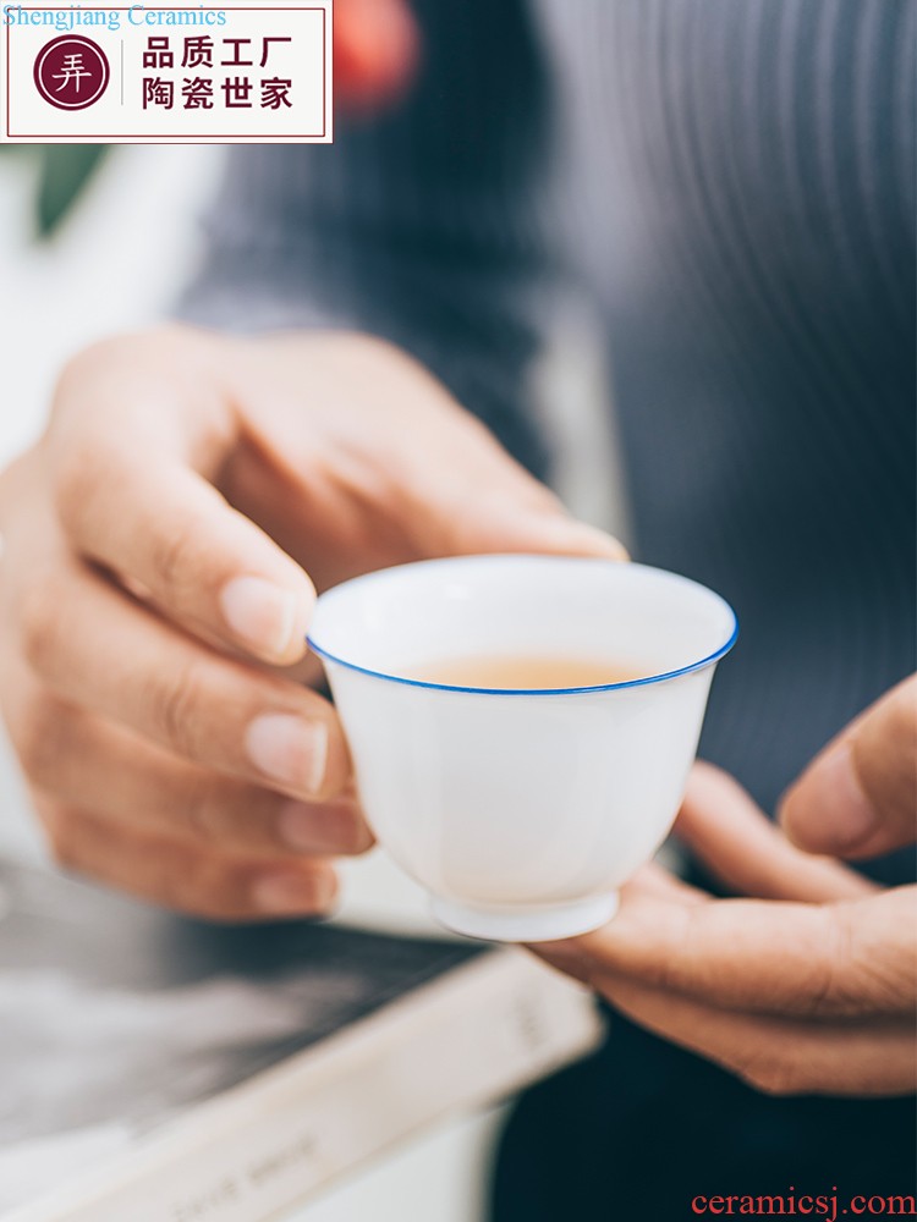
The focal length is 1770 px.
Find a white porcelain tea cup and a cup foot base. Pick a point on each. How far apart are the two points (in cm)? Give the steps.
White porcelain tea cup: pixel (522, 753), depth ≈ 27.2 cm
Cup foot base: pixel (526, 920), depth ≈ 29.7 cm
Difference in the image plane ≈ 3.0 cm
Depth difference = 29.7 - 27.2 = 2.5 cm
Total distance = √(difference in the image plane² + depth difference²) = √(3.0² + 2.5²) = 3.9 cm
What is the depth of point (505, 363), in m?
0.438
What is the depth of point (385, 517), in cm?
38.4
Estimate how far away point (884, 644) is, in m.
0.378
